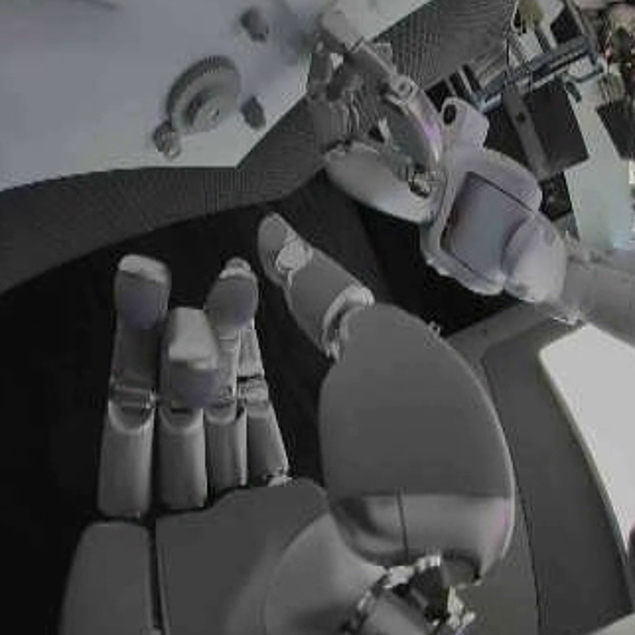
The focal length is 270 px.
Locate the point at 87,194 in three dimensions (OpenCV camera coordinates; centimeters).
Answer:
(-19.1, -8.7, 16.2)

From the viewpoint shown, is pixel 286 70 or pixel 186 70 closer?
pixel 186 70

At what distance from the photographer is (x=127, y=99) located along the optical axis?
0.394 ft

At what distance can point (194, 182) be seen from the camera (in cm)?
30.7

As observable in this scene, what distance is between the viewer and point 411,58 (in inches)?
13.28

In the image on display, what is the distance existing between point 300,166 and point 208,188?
0.938ft

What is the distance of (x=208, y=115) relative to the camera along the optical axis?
167mm

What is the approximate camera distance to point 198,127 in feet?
0.556

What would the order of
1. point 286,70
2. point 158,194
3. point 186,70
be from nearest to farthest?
point 186,70
point 286,70
point 158,194

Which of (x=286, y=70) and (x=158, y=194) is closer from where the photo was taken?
(x=286, y=70)

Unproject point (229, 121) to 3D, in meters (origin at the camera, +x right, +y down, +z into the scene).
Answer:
(-0.085, -0.160, 0.232)

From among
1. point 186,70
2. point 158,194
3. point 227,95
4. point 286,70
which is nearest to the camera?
point 186,70

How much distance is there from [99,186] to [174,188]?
0.389 feet

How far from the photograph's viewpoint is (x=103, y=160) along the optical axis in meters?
0.145

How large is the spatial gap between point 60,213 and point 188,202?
0.680 ft

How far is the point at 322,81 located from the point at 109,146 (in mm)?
179

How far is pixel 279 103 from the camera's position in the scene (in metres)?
0.264

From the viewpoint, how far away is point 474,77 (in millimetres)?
1517

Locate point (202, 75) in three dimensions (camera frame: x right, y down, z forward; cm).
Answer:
(-7.4, -13.2, 14.0)

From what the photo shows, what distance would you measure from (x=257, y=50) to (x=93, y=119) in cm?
12.7

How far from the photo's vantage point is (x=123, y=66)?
0.098m

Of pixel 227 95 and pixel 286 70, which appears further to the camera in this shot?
pixel 286 70

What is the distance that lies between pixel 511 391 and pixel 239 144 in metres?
2.339
